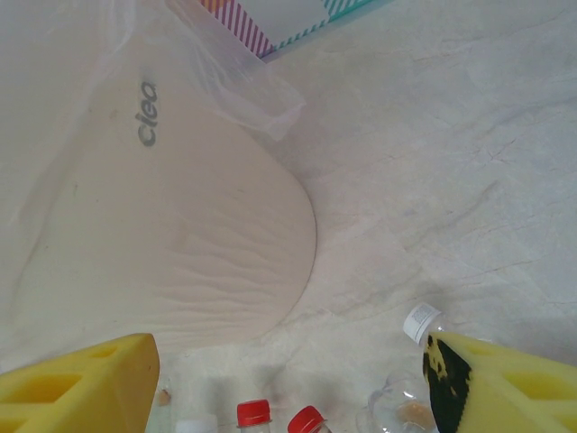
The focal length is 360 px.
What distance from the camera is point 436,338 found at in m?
0.086

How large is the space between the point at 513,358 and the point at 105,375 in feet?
0.273

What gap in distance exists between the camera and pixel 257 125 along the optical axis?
0.800ft

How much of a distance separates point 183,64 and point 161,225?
0.304 ft

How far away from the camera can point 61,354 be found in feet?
0.600

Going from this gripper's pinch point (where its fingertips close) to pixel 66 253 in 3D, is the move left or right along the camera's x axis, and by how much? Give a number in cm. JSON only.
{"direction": "left", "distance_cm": 9.6}

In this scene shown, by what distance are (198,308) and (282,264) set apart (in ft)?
0.301

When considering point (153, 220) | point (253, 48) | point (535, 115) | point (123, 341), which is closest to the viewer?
point (123, 341)

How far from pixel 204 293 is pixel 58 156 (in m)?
0.133

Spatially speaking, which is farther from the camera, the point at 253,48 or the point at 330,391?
the point at 253,48

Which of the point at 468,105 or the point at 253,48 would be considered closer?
the point at 468,105

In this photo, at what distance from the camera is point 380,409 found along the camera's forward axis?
29.7cm

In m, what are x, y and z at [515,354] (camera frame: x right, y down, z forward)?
(0.050, 0.029, 0.076)

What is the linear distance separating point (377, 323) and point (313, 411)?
0.093 metres

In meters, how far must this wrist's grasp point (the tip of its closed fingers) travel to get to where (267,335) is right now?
0.294

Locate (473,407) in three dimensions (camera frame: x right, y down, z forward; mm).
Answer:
(38, 38, 70)

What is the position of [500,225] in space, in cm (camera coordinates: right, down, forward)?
(17.7, 0.6, 28.8)

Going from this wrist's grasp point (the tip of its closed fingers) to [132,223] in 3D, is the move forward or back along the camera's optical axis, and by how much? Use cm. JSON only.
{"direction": "forward", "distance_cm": 8.3}

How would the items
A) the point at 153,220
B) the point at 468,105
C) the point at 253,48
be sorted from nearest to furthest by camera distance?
the point at 153,220, the point at 468,105, the point at 253,48

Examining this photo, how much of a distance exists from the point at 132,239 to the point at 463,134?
0.966 ft

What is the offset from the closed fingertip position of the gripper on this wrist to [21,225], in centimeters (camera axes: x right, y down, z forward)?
(-10.1, -3.2, 4.0)

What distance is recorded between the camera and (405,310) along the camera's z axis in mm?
308

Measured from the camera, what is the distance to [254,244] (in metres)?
0.273

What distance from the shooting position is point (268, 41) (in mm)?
490

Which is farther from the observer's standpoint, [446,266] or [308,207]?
[308,207]

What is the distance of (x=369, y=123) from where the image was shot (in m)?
0.376

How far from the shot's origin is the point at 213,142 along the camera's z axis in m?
0.229
